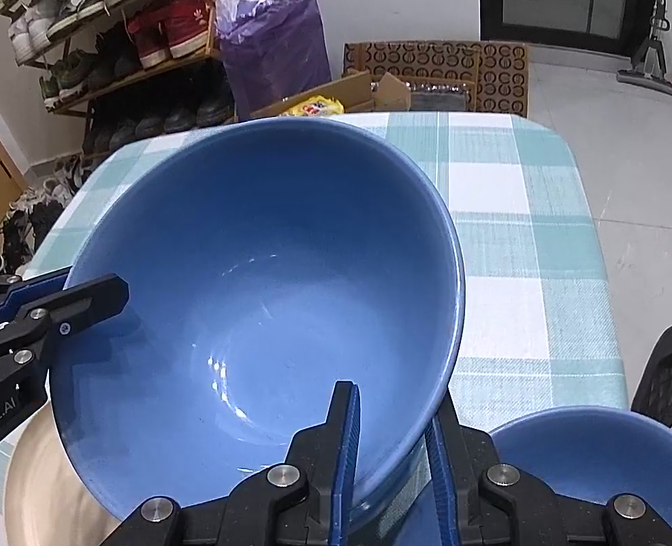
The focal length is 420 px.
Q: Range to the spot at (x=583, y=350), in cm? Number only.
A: 26
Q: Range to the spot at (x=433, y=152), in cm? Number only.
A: 44
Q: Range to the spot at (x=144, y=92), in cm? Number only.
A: 114
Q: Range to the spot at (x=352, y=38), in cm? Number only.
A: 103
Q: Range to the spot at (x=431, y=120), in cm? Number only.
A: 48
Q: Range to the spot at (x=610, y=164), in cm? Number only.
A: 102
